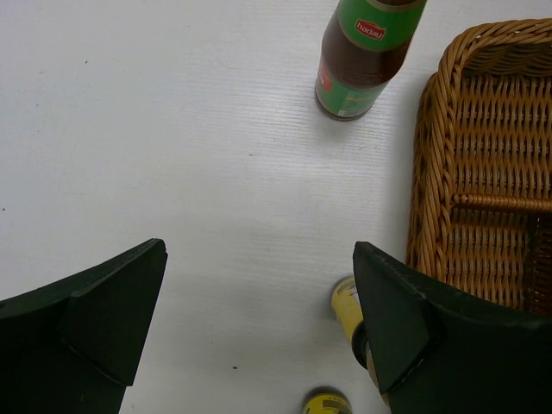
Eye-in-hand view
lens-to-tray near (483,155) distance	28.5 cm
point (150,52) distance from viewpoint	31.2 cm
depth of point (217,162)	30.9 cm
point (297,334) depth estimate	30.6 cm
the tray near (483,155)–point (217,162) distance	23.0 cm
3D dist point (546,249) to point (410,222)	11.0 cm
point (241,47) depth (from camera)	30.5 cm
